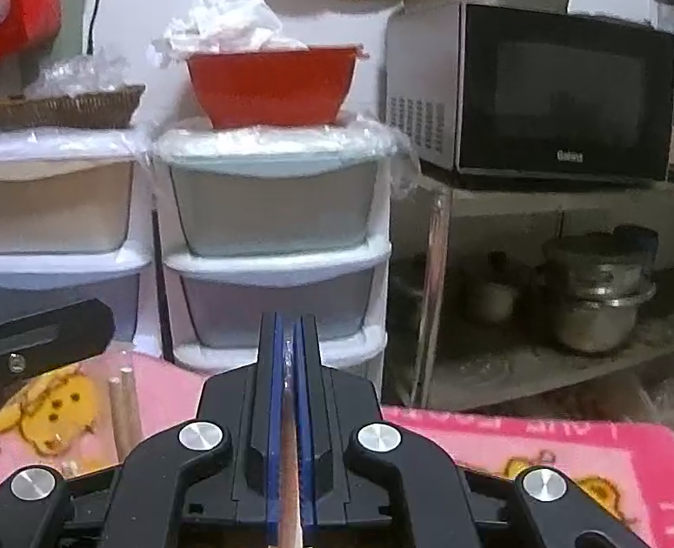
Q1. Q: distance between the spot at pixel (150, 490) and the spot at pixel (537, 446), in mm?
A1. I'd say 579 mm.

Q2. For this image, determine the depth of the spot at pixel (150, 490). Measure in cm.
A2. Roughly 7.0 cm.

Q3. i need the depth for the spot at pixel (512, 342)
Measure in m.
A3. Depth: 1.067 m.

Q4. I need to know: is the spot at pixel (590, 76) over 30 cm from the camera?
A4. Yes.

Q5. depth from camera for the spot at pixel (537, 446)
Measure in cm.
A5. About 56.1 cm from the camera.

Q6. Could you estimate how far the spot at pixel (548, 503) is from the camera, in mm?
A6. 70 mm from the camera.

